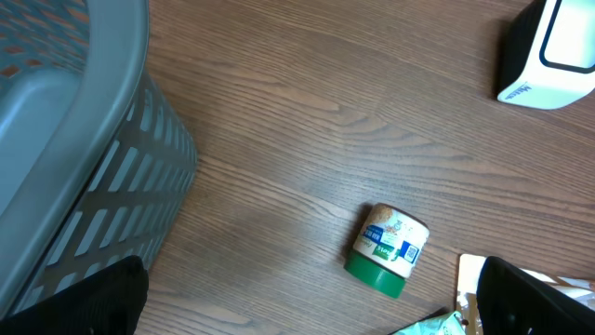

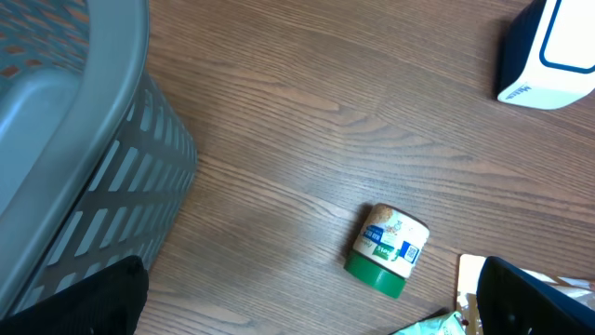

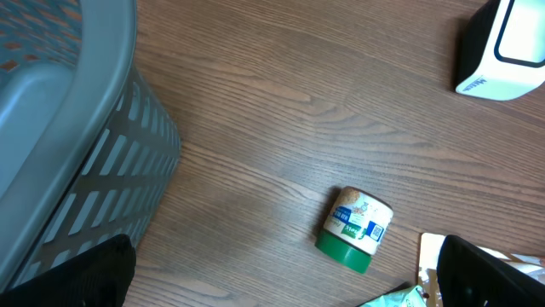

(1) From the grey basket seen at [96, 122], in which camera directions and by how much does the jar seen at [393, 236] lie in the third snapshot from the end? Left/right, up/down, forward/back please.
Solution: 16.3 centimeters to the right, then 8.4 centimeters down, then 21.2 centimeters forward
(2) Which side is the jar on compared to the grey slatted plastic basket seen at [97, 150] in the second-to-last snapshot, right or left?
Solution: Right
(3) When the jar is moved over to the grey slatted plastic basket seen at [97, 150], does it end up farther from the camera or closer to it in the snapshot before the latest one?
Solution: Closer
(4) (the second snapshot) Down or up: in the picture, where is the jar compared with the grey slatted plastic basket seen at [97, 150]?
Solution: Down
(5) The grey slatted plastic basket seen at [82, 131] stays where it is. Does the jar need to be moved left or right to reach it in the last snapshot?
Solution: Left
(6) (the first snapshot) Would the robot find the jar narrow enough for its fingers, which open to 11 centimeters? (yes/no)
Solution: Yes
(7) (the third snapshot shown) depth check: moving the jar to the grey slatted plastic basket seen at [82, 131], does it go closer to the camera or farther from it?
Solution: Closer
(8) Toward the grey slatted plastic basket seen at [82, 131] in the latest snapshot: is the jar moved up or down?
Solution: Up
